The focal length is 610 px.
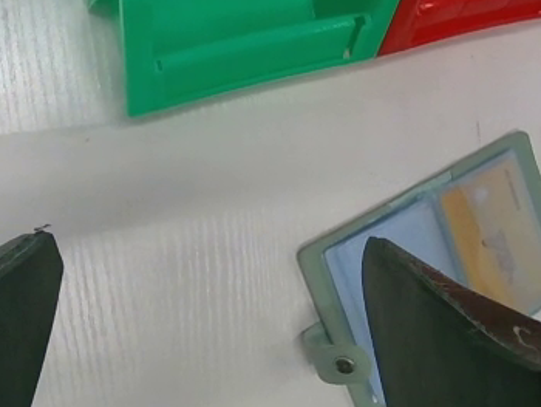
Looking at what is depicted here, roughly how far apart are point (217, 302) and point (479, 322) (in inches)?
8.39

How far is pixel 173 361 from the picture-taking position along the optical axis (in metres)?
0.289

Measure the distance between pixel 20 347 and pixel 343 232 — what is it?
0.216 m

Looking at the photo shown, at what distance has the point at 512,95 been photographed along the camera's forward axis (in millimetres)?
357

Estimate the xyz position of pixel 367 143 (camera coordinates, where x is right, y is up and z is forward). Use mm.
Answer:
(50, 32, 321)

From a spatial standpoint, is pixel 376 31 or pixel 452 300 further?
pixel 376 31

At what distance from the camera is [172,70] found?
0.763ft

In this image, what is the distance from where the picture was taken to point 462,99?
344 millimetres

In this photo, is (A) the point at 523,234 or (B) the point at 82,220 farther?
(A) the point at 523,234

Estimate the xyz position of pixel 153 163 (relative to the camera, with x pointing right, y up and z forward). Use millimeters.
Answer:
(-54, 19, 277)

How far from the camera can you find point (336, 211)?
0.317 metres

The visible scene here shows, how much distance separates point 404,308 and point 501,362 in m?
0.038

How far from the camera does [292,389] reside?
31.6 cm

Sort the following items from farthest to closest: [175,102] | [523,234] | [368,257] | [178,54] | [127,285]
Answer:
[523,234] → [127,285] → [175,102] → [178,54] → [368,257]

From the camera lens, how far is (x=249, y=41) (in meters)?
0.241

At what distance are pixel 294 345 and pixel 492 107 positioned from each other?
0.575ft

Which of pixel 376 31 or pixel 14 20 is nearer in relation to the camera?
pixel 14 20

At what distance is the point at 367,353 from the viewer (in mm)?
324

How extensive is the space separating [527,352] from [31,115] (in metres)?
0.227

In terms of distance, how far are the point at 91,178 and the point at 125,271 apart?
0.149ft

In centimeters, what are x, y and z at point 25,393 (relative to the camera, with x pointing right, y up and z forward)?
(-5.1, -4.0, 12.4)

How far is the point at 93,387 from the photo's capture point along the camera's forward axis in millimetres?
274

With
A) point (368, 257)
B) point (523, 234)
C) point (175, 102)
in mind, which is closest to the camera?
point (368, 257)
